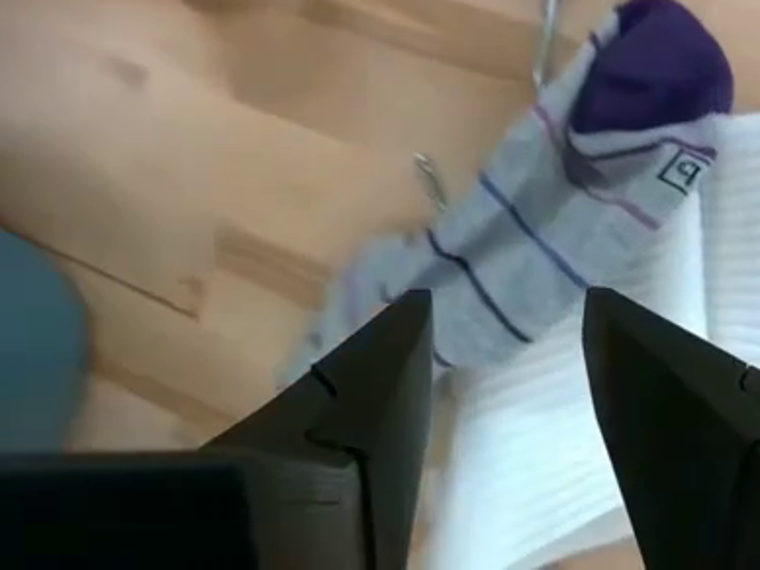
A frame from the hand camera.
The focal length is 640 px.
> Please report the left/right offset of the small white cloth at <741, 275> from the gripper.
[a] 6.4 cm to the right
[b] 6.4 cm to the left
[a]
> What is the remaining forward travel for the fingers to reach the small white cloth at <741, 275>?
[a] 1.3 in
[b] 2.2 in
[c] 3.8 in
[b]
